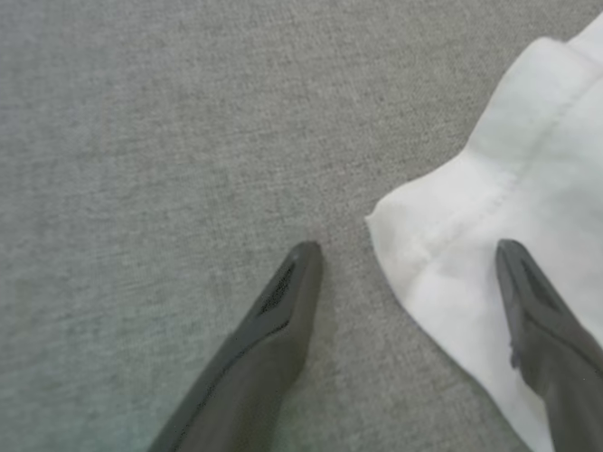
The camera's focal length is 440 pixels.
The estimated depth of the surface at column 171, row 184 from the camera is 11.0cm.
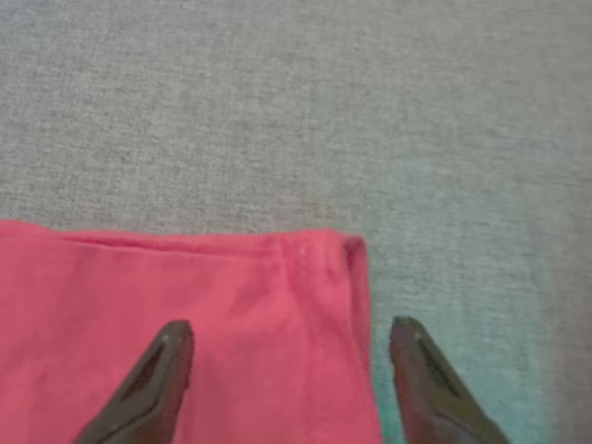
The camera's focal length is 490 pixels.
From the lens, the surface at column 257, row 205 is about 12.6cm away.
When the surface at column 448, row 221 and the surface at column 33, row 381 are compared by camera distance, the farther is the surface at column 448, row 221.
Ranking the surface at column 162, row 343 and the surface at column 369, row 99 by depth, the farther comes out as the surface at column 369, row 99.
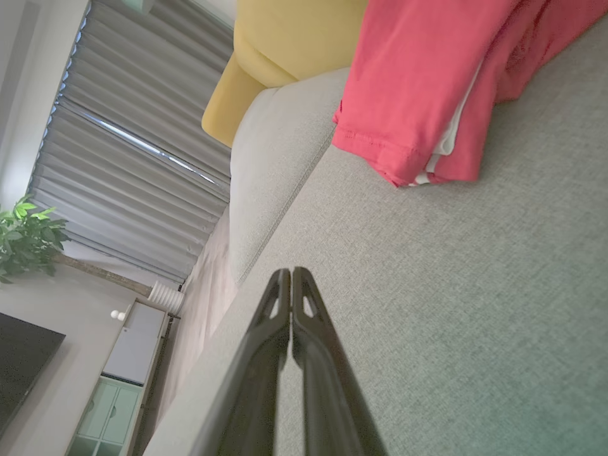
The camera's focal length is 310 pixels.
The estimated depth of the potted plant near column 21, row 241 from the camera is 273.1cm.
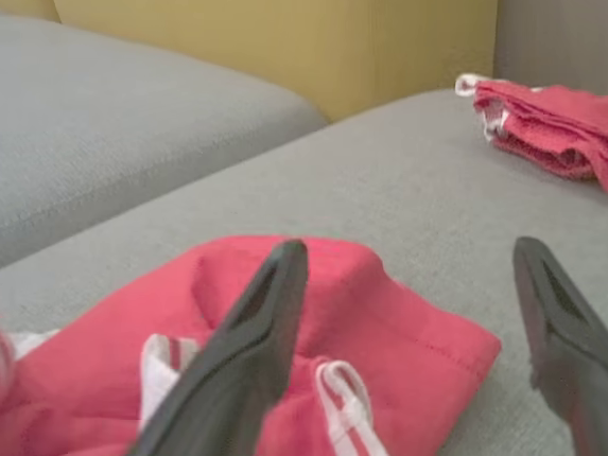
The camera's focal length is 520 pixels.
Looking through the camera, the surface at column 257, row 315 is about 8.9cm away.
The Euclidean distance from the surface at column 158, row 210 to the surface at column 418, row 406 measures 25.7cm.
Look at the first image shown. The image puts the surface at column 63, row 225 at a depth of 10.7cm.
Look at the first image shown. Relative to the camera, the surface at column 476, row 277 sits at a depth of 9.6cm.
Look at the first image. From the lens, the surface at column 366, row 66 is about 12.5cm away.
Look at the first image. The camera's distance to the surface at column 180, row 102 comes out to 12.1cm.
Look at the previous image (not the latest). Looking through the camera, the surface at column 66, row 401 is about 207.4cm away.
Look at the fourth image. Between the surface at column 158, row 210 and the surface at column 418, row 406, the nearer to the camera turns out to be the surface at column 418, row 406.
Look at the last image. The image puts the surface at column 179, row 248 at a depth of 31.7cm.
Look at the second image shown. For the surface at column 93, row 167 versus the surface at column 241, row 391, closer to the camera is the surface at column 241, row 391.
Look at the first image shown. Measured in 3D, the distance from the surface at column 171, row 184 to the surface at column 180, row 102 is 2.5cm.
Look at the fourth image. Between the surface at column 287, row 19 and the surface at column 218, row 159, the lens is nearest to the surface at column 218, row 159.
